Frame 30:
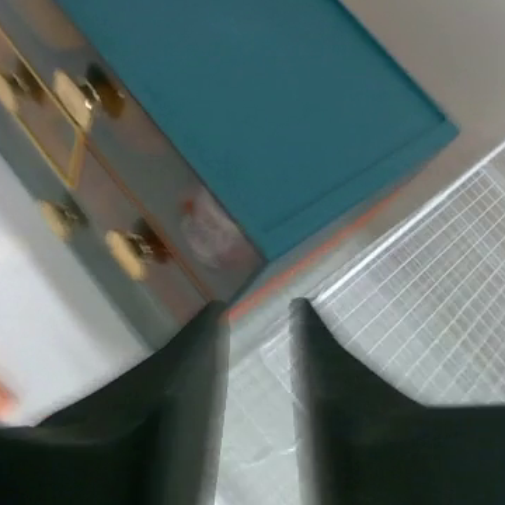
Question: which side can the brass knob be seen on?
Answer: Left

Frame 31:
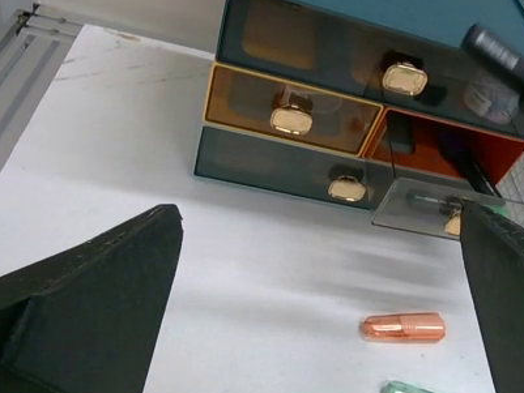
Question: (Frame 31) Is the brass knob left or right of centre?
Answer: Right

